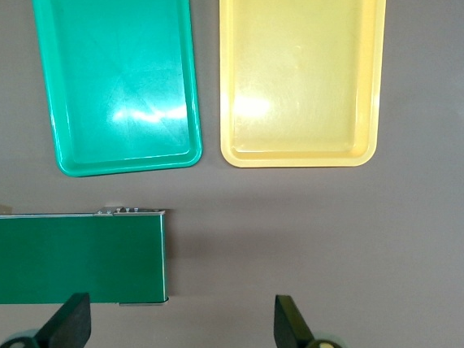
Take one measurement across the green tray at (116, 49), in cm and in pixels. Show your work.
Physical size ≈ 25.2 cm
Opposite edges: (45, 85), (194, 71)
Size in pixels = √((194 − 45)² + (85 − 71)²) = 150 px
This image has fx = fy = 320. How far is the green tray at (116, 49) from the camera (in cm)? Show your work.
Distance = focal length × physical size ÷ size in pixels = 320 × 25.2 ÷ 150 = 53.8 cm
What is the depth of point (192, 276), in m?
0.593
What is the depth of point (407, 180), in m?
0.562
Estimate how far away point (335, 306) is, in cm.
59.9
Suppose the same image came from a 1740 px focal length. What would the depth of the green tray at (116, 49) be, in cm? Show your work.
Distance = focal length × physical size ÷ size in pixels = 1740 × 25.2 ÷ 150 = 292.3 cm
